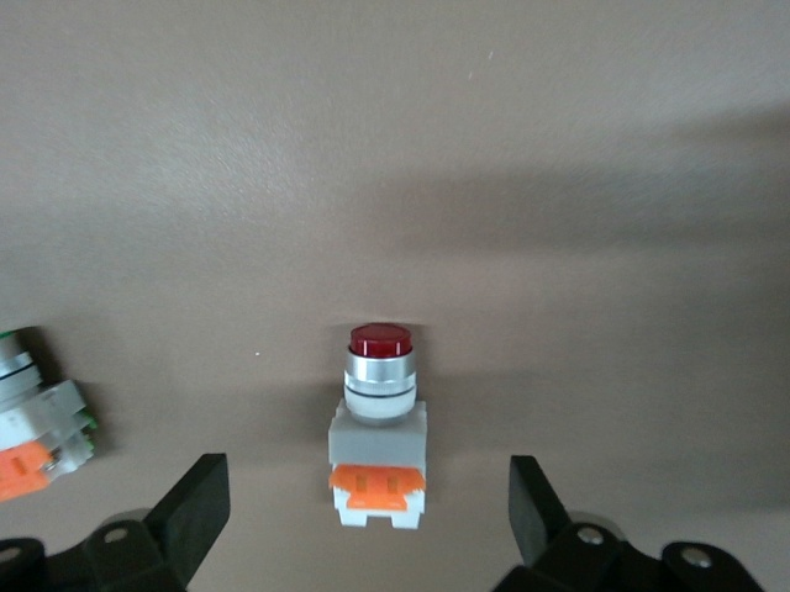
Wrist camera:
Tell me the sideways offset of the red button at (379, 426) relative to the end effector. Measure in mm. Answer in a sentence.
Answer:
Relative to the jaws, the side-to-side position of the red button at (379, 426) is 3 mm to the right.
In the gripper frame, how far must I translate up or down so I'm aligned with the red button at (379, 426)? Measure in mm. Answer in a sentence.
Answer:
The gripper's vertical error to the red button at (379, 426), expressed in its own frame, is 13 mm up.
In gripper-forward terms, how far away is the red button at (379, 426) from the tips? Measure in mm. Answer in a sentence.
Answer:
The gripper's remaining advance to be level with the red button at (379, 426) is 20 mm.
